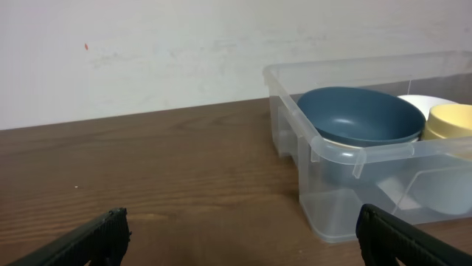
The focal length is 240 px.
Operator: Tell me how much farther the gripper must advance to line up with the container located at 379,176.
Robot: 4 in
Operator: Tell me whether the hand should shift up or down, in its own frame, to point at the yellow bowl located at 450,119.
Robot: down
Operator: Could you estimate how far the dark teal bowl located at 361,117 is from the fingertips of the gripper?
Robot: 15 in
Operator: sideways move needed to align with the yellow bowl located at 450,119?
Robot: 9 in right
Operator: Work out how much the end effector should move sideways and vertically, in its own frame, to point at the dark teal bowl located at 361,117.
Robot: 8 in right, 3 in down
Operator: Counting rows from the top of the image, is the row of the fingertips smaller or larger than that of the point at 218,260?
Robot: smaller
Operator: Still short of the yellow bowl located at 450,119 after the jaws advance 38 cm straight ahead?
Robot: no
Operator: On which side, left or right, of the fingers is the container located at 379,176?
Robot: right
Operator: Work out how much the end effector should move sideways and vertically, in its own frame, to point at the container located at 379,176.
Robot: 5 in right, 2 in down
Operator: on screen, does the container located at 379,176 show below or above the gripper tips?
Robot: above
